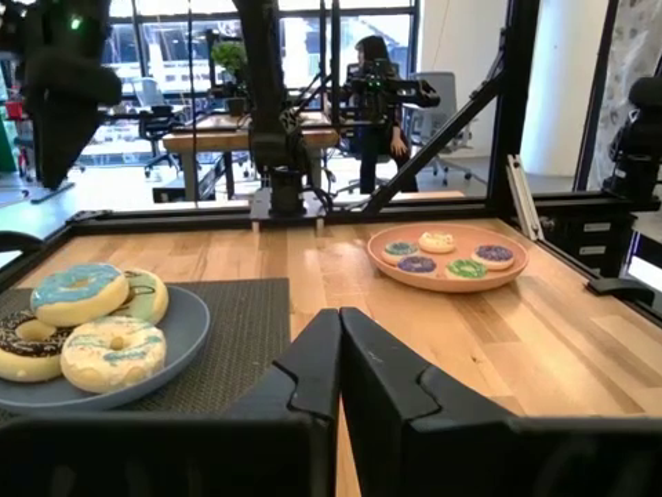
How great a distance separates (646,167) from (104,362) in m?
0.860

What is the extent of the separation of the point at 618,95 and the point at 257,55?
270.5 centimetres

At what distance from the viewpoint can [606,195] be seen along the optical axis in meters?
0.833

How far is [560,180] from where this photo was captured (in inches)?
154.09

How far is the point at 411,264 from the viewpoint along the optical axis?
56.1 centimetres

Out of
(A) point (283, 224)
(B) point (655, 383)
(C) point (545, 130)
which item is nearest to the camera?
(B) point (655, 383)

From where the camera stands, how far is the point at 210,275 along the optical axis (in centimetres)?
56.6

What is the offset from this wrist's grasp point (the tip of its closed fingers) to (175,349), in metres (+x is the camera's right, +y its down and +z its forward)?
(-0.141, 0.070, 0.278)

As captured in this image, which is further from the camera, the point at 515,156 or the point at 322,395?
the point at 515,156

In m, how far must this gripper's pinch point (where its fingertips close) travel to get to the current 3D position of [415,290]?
0.422

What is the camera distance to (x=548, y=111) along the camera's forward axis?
3.969m

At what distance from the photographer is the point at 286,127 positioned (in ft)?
2.200

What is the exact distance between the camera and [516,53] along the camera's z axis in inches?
27.44

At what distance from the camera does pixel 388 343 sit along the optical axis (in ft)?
0.277

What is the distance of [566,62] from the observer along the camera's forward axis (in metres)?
3.747

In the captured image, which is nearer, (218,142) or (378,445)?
(378,445)

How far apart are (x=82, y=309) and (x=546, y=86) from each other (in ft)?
14.341

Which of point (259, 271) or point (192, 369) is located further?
point (259, 271)

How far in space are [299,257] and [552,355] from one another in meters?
0.331

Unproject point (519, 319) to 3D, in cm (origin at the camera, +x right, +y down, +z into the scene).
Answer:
(18.6, 7.1, 45.6)

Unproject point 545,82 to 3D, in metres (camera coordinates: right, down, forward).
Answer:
(1.833, -1.427, 3.957)

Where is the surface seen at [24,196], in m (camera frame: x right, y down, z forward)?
(-2.965, -0.501, 4.097)

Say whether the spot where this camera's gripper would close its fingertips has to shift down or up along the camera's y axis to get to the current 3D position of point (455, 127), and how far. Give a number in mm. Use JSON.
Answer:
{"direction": "up", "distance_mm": 211}

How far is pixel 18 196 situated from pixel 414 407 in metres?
5.124

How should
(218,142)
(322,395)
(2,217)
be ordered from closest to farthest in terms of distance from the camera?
(322,395), (218,142), (2,217)

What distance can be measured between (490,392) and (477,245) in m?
0.312

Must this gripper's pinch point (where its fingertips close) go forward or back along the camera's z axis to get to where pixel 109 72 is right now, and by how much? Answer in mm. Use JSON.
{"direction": "forward", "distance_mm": 220}
